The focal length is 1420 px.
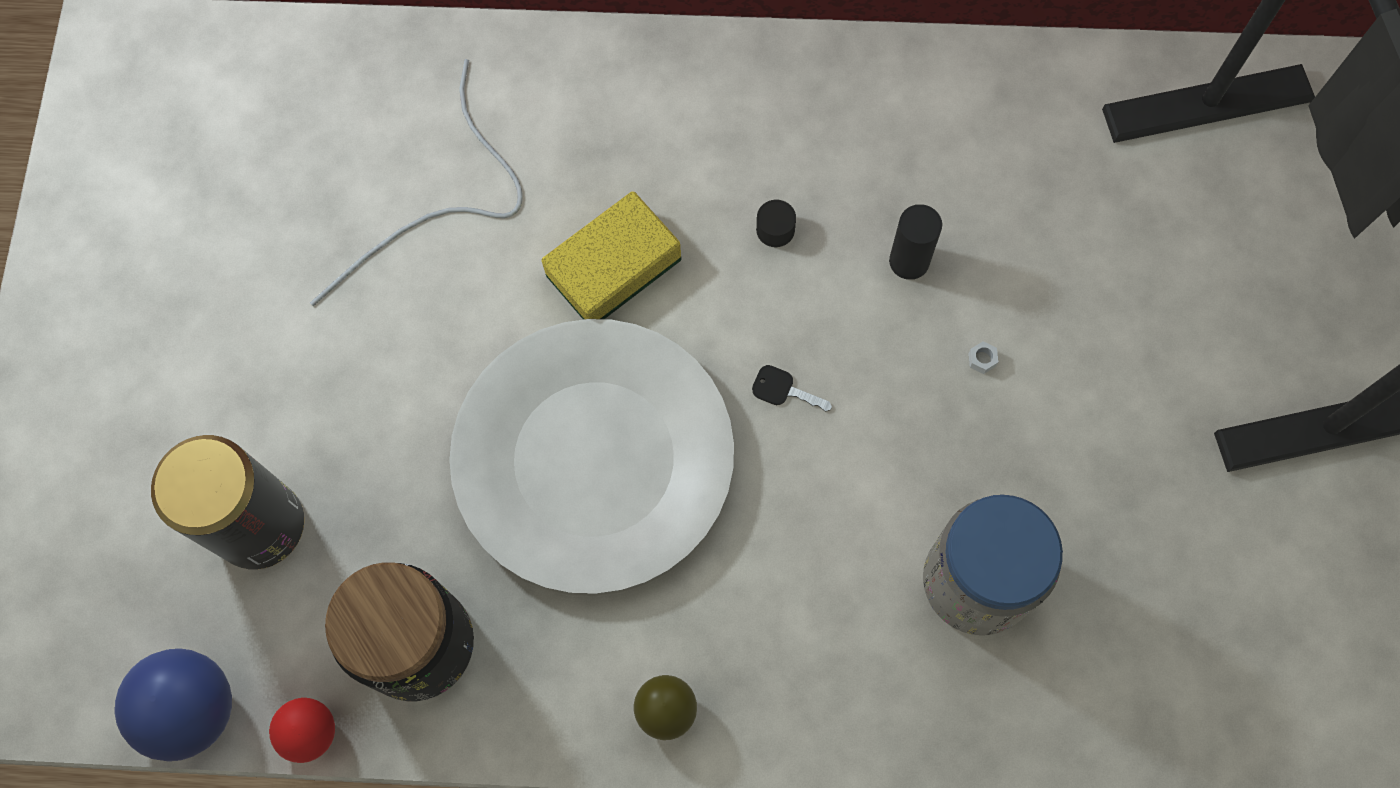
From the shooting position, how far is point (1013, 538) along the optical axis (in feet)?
2.942

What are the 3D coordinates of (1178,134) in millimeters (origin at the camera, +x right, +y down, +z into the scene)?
(372, -202, 1101)

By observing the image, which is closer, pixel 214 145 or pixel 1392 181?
pixel 1392 181

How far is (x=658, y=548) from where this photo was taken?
99.3 cm

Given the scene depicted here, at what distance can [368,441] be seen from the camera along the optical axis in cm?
103.7

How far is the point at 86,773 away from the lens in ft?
5.754

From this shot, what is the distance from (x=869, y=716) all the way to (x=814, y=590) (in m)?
0.094

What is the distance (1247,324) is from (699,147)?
434mm

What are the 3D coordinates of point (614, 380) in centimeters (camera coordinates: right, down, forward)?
(-6.3, -1.0, 104.3)

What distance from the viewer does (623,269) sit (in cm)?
104.1

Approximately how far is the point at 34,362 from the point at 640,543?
478mm

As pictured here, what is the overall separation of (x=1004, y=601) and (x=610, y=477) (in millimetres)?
297

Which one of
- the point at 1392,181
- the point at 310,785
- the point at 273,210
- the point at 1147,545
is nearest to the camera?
the point at 1392,181

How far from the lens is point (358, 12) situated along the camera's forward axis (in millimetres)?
1150

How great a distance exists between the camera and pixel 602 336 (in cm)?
104.1

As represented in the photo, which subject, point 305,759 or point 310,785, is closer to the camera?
point 305,759

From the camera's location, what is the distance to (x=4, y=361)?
3.485 ft
